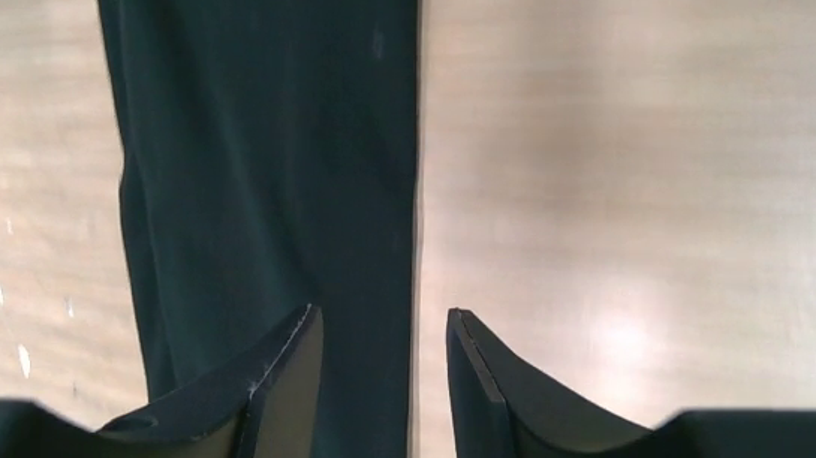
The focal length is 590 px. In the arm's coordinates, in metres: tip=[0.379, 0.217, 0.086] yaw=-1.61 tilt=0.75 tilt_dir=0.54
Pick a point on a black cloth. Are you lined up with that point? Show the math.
Black cloth: at (261, 6)
Where the gripper would land, going straight down: (471, 251)
Error right in the image ≈ -0.079 m
Error up in the image ≈ 0.083 m
Image right, in the arm's axes = (cos(yaw), sin(yaw)) = (cos(-1.61), sin(-1.61)) = (-0.039, -0.999)
Image up, in the arm's axes = (-sin(yaw), cos(yaw)) = (0.999, -0.039)
Move = error right × image right + error up × image up = -0.079 × (-0.039, -0.999) + 0.083 × (0.999, -0.039) = (0.086, 0.076) m
New position = tip + move = (0.379, 0.217) + (0.086, 0.076) = (0.465, 0.293) m
Length of the move = √(0.086² + 0.076²) = 0.115 m
Lined up (within 0.02 m)? 0.115 ≥ 0.02, so no
